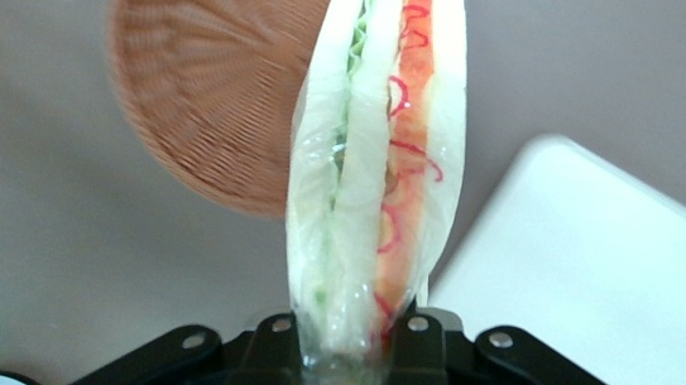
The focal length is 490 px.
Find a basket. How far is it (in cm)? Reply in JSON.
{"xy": [233, 33], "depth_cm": 44.9}
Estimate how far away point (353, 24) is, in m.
0.157
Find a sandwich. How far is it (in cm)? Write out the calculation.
Pixel: (379, 184)
Endpoints: (291, 160), (462, 174)
Span in pixels = sqrt((462 - 291)**2 + (174 - 160)**2) = 172 px
Real span ~ 4.7 cm
Distance = focal length * real span / span in pixels = 490 * 4.7 / 172 = 13.4 cm
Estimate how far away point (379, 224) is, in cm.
12.5
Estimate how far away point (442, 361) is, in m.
0.102
